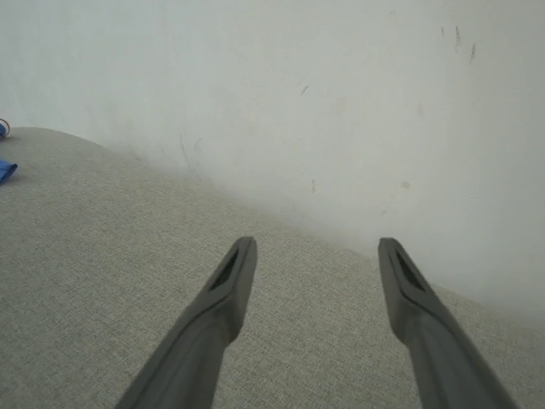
The depth offset of the spot at pixel 108,6 relative to the spot at pixel 383,166 is 177 millimeters.
The distance from the spot at pixel 363,163 to the spot at pixel 204,336 is 346 millimeters.
The distance between the lens and the spot at pixel 363,163 is 389 millimeters.
From where the picture was taken, the spot at pixel 111,45 is about 590 millimeters away.
From the lens, the spot at pixel 204,336 is about 77 millimeters away.
From the viewpoint of this photo, the spot at pixel 488,50 is 263 millimeters away.
